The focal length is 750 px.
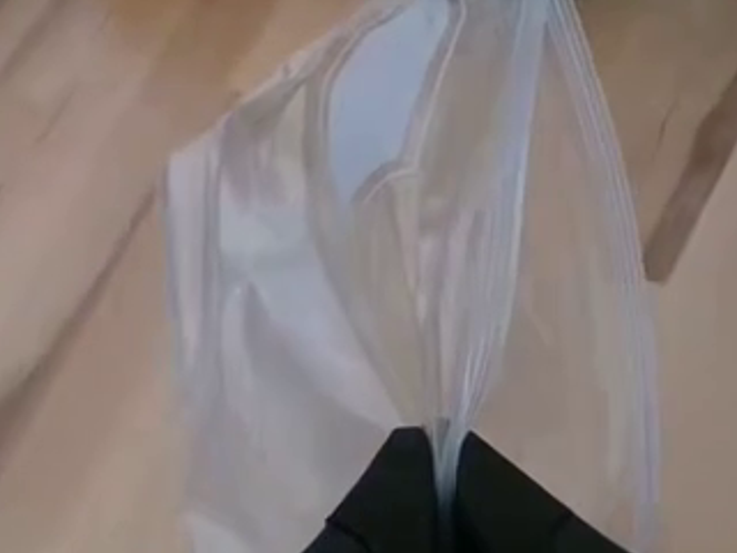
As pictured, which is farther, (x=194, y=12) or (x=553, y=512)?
(x=194, y=12)

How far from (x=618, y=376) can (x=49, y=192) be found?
0.228 m

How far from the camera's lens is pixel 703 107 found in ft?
0.715

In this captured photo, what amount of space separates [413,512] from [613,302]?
0.468 ft

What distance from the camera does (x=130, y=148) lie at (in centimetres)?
29.3

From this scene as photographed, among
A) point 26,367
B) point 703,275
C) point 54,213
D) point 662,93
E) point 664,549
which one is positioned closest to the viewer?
point 664,549

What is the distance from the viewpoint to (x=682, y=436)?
0.181m

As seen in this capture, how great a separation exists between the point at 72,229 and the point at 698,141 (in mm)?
219

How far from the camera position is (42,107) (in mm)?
324

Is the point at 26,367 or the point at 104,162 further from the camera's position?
the point at 104,162

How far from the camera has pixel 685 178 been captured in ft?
0.690

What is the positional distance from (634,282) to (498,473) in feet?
0.433

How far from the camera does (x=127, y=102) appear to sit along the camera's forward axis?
30.5 centimetres

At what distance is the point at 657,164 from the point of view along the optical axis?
0.215m

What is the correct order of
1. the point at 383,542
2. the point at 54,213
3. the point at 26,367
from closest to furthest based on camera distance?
the point at 383,542 < the point at 26,367 < the point at 54,213

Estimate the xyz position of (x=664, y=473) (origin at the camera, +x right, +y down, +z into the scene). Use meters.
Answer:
(0.072, 0.048, 0.179)

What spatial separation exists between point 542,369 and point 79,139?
0.693 ft

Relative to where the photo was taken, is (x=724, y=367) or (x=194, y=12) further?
(x=194, y=12)

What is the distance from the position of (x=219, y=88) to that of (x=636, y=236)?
6.52 inches

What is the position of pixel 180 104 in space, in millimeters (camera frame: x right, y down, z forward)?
(-73, -66, 293)

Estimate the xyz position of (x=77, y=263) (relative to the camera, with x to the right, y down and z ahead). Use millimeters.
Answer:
(-109, -4, 277)

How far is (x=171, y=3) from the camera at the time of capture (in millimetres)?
323

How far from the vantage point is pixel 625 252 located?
207 mm
